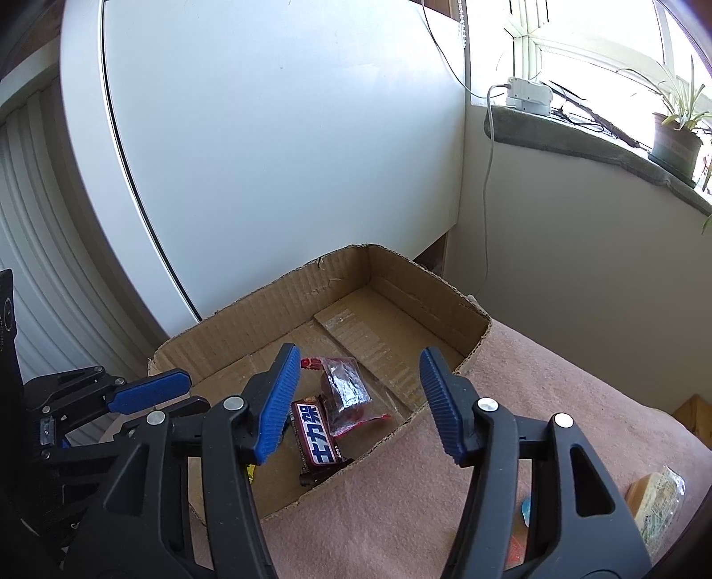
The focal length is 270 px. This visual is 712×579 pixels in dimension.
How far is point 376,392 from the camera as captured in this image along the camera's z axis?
222 mm

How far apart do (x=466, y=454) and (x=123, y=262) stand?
0.27m

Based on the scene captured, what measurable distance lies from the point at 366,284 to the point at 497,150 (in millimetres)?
445

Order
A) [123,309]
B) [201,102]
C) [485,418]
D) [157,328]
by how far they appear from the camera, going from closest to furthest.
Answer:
[485,418] < [201,102] < [157,328] < [123,309]

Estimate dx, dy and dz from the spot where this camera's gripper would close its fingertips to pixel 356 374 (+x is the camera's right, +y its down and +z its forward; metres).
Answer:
(-0.002, 0.035, 0.074)

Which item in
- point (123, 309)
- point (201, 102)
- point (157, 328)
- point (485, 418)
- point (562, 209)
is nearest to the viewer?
point (485, 418)

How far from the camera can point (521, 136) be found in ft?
1.43

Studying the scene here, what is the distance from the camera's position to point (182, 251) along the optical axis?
224 mm

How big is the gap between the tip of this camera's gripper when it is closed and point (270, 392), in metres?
0.05

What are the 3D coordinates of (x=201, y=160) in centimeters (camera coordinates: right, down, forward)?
(-14.1, -10.9, 20.1)

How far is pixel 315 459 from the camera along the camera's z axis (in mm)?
160

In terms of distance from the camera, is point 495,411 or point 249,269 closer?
point 495,411

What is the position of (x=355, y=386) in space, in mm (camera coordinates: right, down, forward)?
(-2, 78, 194)

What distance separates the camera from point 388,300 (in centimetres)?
30.5

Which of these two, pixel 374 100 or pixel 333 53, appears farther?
pixel 374 100

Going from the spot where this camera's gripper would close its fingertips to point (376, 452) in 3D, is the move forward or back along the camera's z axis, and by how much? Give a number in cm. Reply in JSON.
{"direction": "forward", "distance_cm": 2.0}

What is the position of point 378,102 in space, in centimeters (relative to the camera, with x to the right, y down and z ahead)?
(2.8, -24.8, 32.0)

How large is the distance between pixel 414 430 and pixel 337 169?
30.4 cm

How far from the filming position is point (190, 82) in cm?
15.5

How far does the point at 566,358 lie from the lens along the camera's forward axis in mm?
560

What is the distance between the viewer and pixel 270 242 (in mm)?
301

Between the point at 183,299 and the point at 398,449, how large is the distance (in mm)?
244

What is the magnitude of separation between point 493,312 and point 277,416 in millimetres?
736

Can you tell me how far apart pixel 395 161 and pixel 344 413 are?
0.37 meters

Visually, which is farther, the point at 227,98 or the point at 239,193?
the point at 239,193

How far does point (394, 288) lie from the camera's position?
0.966ft

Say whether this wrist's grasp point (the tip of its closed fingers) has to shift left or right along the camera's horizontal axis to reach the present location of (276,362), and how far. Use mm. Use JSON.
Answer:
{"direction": "left", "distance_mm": 33}
